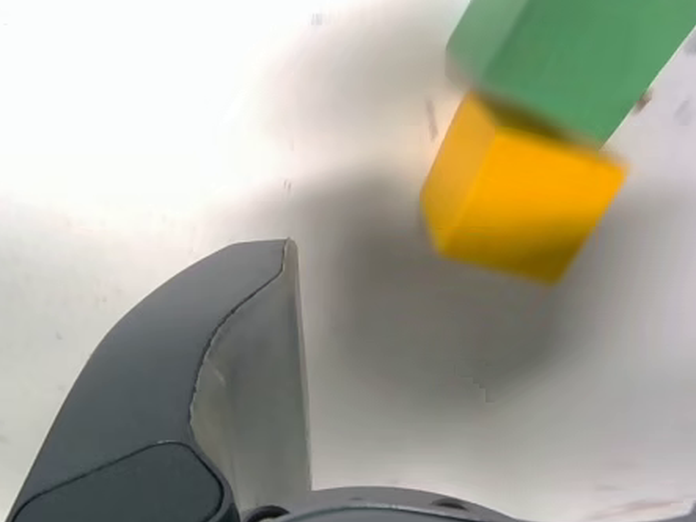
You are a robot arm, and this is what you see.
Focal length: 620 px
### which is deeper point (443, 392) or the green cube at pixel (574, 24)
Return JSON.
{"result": "point (443, 392)"}

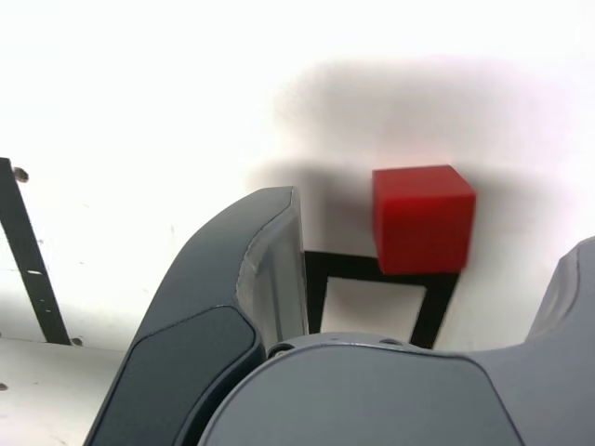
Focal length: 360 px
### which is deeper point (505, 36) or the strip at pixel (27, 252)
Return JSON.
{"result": "strip at pixel (27, 252)"}

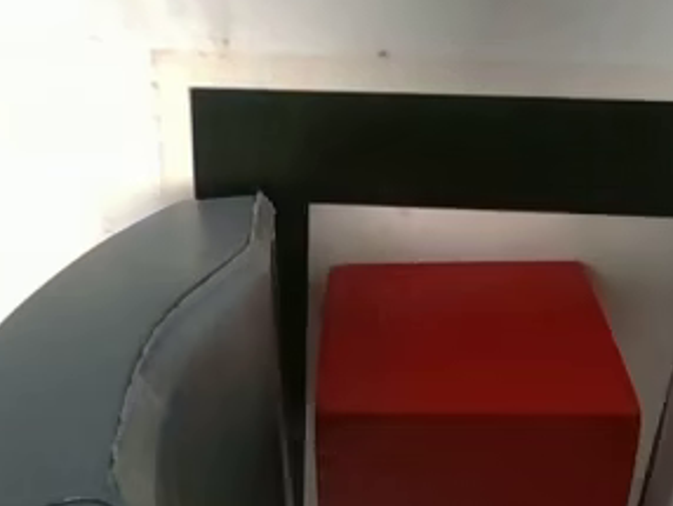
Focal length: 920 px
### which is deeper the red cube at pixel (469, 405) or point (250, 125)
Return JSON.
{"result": "point (250, 125)"}

